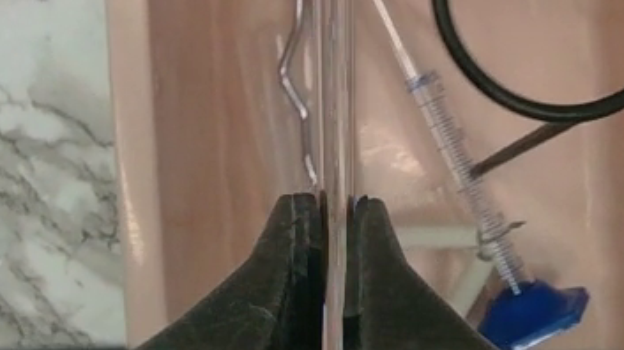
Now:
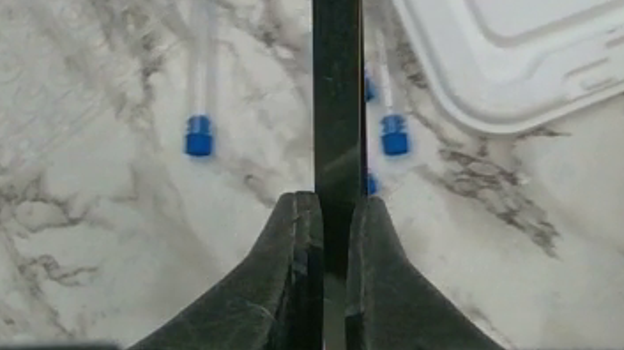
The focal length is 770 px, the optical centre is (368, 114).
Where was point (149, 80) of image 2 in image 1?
out of view
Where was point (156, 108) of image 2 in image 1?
out of view
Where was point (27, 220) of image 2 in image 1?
out of view
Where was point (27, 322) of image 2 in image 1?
out of view
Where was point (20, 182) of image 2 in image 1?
out of view
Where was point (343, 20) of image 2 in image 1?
moved
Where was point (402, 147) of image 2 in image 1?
out of view
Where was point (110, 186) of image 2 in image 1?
out of view
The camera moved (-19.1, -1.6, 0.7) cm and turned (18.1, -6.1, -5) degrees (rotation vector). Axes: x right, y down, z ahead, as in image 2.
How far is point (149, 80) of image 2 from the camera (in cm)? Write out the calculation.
In image 1: out of view, so can't triangulate
Depth: about 37.1 cm
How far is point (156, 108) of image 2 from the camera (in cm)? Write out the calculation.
In image 1: out of view, so can't triangulate
Depth: about 36.7 cm
